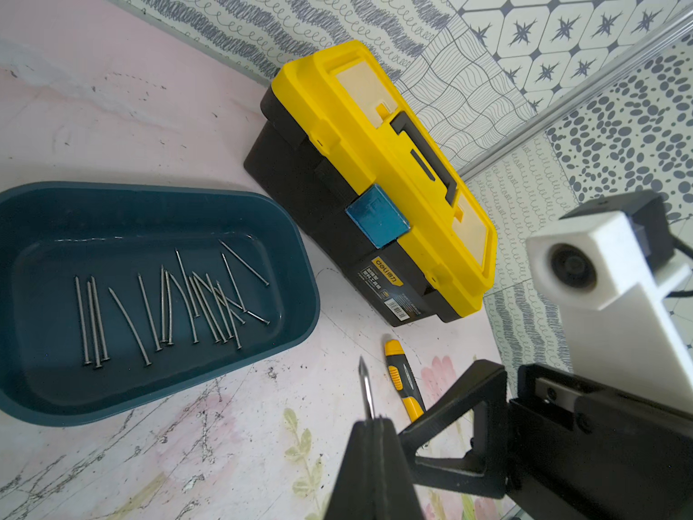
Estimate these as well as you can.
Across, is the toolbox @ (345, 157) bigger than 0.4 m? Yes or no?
no
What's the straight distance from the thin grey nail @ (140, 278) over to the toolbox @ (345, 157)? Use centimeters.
Around 23.2 cm.
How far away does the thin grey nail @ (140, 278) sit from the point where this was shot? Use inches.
Estimated at 11.5 in.
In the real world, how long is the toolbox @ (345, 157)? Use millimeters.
It's about 342 mm long.
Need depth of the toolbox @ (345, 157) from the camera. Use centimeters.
About 33.5 cm from the camera.
